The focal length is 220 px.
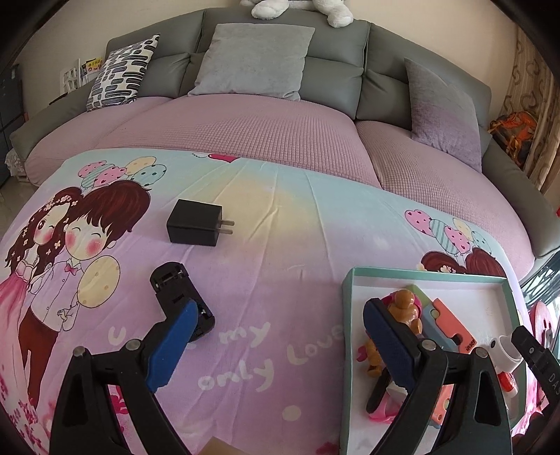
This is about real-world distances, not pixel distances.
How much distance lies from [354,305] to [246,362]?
0.109 m

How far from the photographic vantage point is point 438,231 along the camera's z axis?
0.272m

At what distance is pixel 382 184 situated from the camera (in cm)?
41.3

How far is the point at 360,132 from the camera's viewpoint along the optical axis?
0.667 meters

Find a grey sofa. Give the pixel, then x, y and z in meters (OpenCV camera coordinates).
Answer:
(332, 76), at (0.210, -0.648, 0.646)

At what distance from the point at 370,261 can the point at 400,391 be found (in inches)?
5.67

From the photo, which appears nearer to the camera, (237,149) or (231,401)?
(231,401)

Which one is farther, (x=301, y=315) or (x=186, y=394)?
(x=301, y=315)

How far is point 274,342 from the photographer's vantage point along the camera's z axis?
0.164 metres

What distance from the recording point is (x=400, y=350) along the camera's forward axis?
6.9 cm

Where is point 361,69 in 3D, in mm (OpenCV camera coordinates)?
(352, -733, 648)

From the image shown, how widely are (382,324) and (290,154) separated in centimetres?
35.6

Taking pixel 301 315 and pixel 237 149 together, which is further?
pixel 237 149

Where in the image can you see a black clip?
(178, 298)

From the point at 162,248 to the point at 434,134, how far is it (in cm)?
85.1

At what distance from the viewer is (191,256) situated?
0.669ft

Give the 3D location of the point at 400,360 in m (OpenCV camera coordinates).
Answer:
(0.049, 0.048, 0.067)

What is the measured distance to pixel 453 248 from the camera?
251mm

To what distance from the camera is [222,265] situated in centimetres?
20.3

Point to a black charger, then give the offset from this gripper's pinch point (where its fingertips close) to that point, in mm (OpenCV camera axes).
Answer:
(194, 227), offset (-81, -48, 66)
